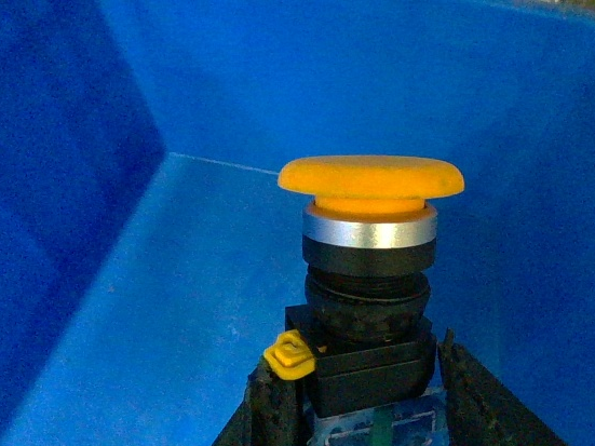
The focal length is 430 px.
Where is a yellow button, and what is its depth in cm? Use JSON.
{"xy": [369, 189], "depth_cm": 8.0}
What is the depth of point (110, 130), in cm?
30.9
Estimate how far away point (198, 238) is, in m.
0.325
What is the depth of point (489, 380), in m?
0.084
